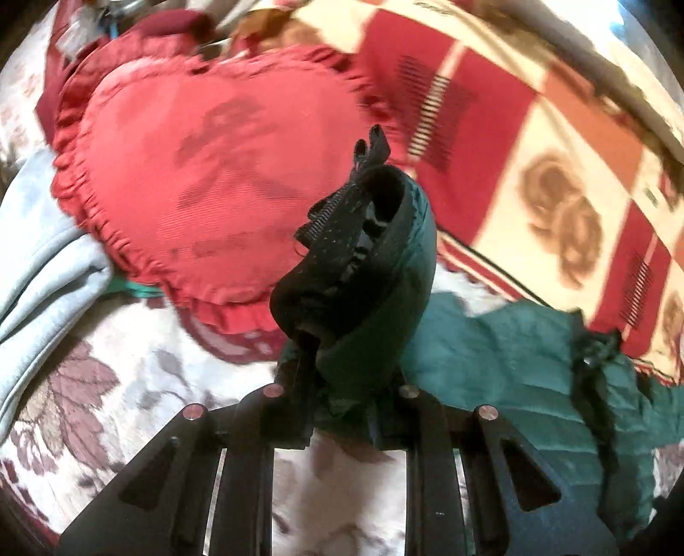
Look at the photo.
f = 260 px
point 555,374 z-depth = 10 in
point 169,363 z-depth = 9 in
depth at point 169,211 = 8 in
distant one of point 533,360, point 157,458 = point 533,360
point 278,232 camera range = 10 in
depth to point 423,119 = 11 in
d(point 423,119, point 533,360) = 14 in
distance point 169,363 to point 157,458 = 8 in
